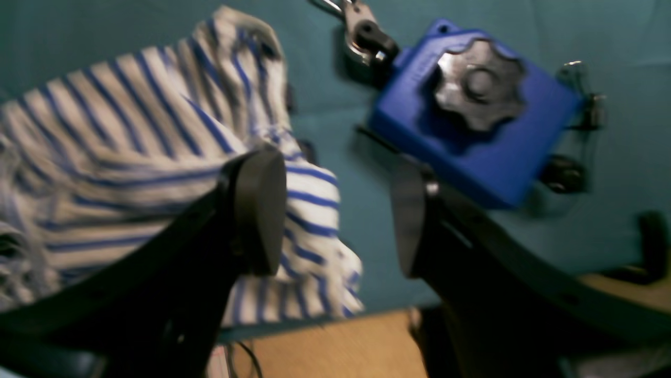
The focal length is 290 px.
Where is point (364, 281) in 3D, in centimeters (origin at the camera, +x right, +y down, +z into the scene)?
(2.2, 7.4, 23.1)

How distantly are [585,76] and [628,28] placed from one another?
65 mm

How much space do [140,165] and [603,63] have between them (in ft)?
1.313

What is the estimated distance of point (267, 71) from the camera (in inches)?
8.85

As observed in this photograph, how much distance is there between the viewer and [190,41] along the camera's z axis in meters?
0.212

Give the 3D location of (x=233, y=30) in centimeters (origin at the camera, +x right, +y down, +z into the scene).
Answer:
(-7.1, -10.9, 19.7)

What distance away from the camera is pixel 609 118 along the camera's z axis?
0.261 meters

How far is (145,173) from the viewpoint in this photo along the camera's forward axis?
0.656ft

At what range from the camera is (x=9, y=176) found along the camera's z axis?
202 mm

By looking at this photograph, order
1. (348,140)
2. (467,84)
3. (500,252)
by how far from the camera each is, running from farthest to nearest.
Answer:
(348,140)
(467,84)
(500,252)

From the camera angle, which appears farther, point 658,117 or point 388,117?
point 658,117

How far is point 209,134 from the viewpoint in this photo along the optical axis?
21.1 cm

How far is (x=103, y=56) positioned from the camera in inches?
8.71

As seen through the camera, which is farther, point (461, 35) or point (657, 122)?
point (657, 122)

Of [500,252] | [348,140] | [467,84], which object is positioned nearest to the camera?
[500,252]

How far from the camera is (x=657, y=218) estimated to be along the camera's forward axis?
0.257 meters

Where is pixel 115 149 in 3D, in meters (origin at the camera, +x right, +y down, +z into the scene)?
(-0.160, -0.029, 0.206)

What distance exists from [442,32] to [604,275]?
25.5 cm

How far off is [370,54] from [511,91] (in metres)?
0.102

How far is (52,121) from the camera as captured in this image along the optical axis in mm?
206

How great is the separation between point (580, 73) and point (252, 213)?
12.69 inches

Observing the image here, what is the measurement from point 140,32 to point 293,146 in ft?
0.497
